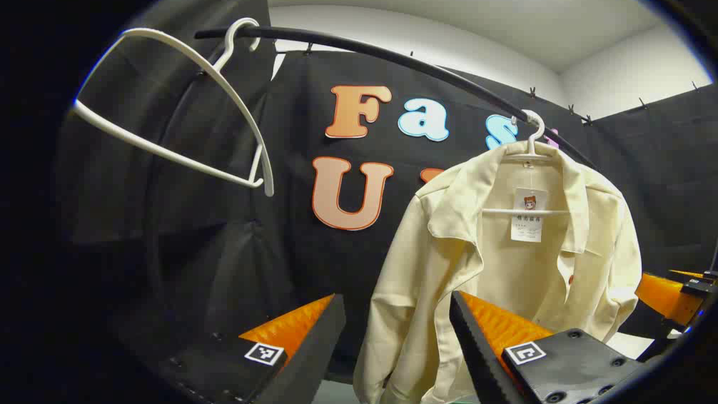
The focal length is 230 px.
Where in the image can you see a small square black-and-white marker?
(263,353)

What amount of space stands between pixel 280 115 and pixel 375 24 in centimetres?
127.1

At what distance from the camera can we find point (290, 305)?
92.2 centimetres

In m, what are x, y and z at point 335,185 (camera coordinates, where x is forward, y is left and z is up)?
(0.947, 0.098, 0.078)

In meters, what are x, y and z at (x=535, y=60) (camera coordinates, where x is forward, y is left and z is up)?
(1.370, -1.745, 1.686)

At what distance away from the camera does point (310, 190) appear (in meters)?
0.96

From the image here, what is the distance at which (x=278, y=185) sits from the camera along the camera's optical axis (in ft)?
3.18

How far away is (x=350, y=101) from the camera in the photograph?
0.96m

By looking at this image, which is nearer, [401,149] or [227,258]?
[227,258]

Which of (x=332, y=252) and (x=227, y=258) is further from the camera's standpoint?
(x=332, y=252)

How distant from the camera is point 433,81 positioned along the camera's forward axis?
94.7 centimetres

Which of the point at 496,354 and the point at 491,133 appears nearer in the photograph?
the point at 496,354

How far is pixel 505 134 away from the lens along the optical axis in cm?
86.5

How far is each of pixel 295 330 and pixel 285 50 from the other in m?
1.60

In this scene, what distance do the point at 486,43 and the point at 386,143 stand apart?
1.69m

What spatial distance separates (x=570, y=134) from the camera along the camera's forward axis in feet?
2.49

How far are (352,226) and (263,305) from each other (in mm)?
581

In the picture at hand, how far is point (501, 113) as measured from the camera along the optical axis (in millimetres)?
873
